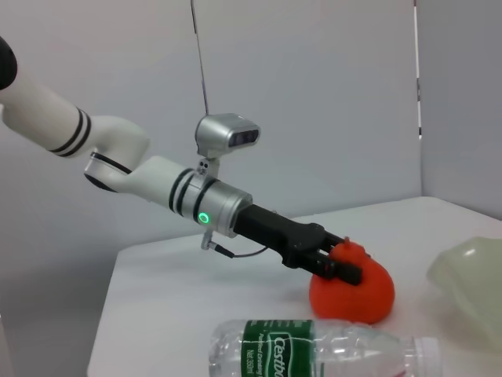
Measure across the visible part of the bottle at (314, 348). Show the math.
Actual span ≈ 17.0 cm
Endpoints: (210, 348), (438, 348)
Apparent span = 438 − 210 = 228 px
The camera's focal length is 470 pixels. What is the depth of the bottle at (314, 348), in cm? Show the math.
Depth = focal length × actual span / apparent span = 470 × 17.0 / 228 = 35.0 cm
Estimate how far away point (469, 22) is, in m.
0.747
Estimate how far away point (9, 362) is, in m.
0.818
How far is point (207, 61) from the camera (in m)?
0.790
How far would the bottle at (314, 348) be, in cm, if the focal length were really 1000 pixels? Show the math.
Depth = focal length × actual span / apparent span = 1000 × 17.0 / 228 = 74.6 cm
